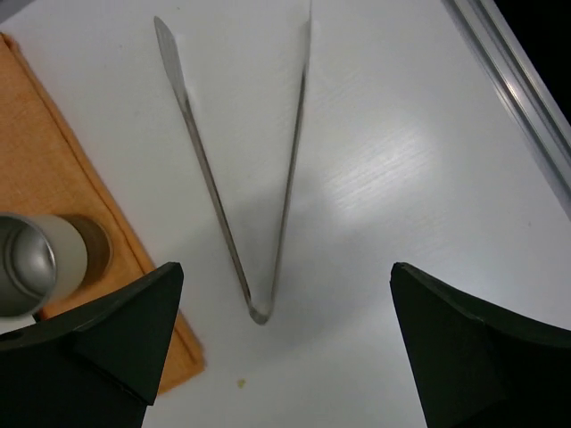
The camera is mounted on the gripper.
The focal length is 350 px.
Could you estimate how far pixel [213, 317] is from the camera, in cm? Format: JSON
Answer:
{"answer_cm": 32.4}
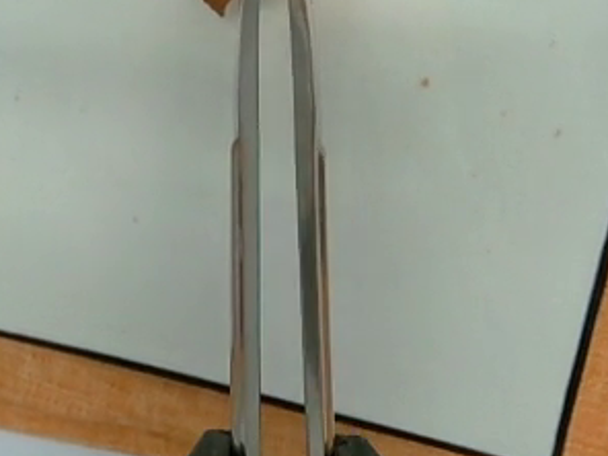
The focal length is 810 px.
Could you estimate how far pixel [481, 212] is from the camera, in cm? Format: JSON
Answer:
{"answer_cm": 24.6}
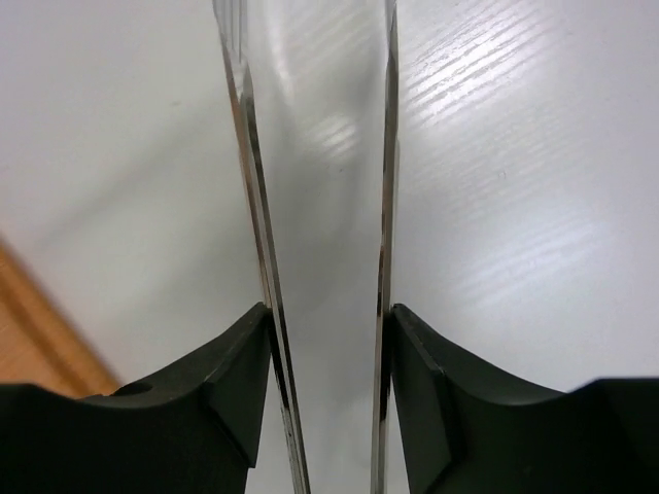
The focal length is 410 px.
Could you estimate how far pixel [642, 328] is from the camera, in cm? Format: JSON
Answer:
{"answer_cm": 18.6}
